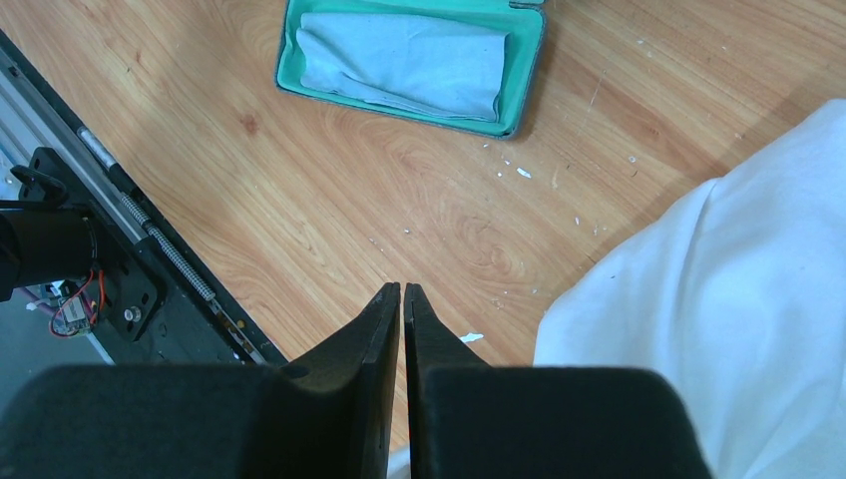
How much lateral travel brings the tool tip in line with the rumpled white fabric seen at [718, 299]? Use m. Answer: Approximately 0.111 meters to the right.
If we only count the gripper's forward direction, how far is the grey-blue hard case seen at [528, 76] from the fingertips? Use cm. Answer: Looks like 11.9 centimeters.
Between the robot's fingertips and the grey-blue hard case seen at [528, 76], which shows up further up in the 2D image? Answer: The grey-blue hard case seen at [528, 76] is further up in the 2D image.
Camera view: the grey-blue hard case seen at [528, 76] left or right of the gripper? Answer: Hmm, right.
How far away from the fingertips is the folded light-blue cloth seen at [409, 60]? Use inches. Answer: My estimate: 6.2 inches.
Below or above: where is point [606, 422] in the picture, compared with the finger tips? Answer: Point [606, 422] appears below the finger tips in the picture.
